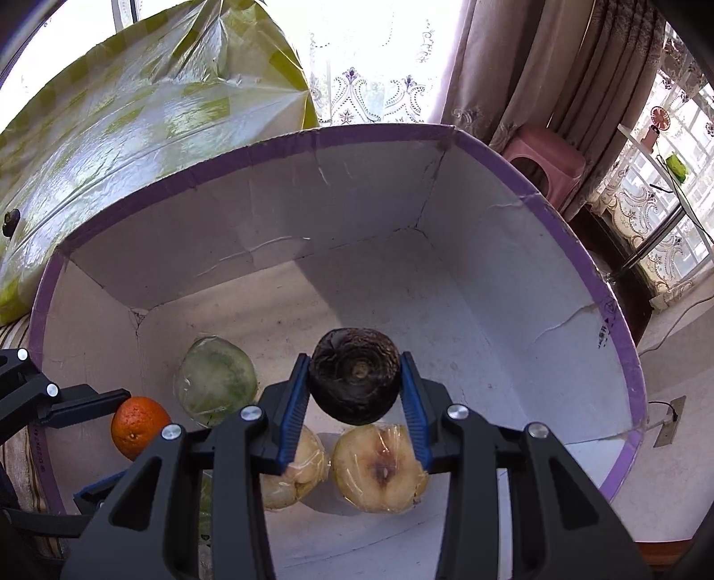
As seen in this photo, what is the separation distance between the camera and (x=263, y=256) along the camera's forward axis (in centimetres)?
21.7

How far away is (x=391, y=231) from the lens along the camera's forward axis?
256mm

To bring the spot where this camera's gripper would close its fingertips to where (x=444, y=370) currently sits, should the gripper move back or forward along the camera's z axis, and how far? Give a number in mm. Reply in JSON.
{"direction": "forward", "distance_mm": 69}

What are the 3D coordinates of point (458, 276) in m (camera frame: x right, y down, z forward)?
(0.090, -0.015, 0.231)

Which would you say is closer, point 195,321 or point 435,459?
point 435,459

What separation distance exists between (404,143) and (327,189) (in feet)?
0.207

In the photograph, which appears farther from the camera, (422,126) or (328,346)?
(422,126)

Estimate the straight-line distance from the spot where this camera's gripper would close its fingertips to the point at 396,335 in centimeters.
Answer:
8.6

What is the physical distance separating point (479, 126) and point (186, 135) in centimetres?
95.7

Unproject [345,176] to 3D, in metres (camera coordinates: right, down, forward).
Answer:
(-0.007, -0.081, 0.180)

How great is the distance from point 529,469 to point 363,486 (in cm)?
11.3

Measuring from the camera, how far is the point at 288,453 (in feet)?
0.232

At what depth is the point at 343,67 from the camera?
0.683 metres

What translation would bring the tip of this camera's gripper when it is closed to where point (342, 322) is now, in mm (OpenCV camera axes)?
(-11, -14, 83)

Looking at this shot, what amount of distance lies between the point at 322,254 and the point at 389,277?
0.062 meters

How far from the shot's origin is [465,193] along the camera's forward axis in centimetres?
18.9

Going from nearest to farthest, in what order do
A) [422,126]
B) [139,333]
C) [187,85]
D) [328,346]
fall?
[328,346], [422,126], [139,333], [187,85]

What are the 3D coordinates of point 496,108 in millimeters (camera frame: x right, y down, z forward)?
(469, -620, 678)

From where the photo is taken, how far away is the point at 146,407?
10.4 cm

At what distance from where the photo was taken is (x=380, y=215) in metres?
0.230

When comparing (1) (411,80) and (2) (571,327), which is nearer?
(2) (571,327)

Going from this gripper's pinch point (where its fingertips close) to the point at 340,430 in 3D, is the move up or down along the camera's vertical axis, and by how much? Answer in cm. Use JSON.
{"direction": "down", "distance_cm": 5.8}

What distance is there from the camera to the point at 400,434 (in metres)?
0.150

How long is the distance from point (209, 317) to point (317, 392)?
0.146m

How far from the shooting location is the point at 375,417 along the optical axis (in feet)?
0.345

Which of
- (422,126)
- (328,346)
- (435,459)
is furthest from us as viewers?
(422,126)

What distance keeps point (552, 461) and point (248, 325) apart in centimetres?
20.9
